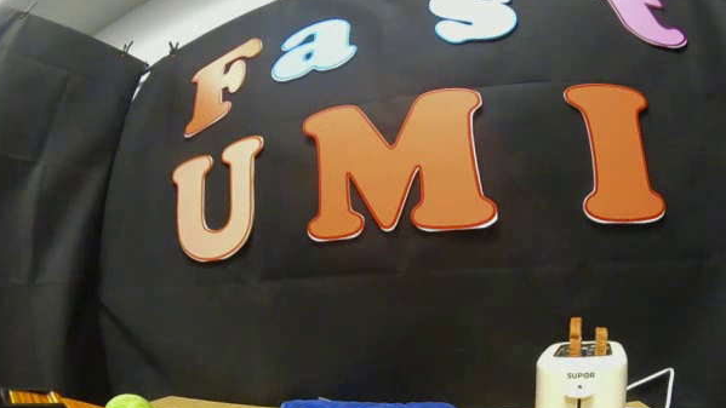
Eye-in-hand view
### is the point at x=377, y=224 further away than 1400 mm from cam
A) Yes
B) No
B)

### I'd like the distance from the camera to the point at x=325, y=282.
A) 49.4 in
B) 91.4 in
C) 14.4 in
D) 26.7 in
D)

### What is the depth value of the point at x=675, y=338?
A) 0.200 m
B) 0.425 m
B)

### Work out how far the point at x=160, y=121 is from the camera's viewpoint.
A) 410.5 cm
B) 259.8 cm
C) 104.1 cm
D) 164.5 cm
C)

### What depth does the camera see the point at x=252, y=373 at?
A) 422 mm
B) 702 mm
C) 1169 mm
B)

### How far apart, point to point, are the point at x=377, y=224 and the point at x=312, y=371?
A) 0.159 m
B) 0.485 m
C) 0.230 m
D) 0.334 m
D)

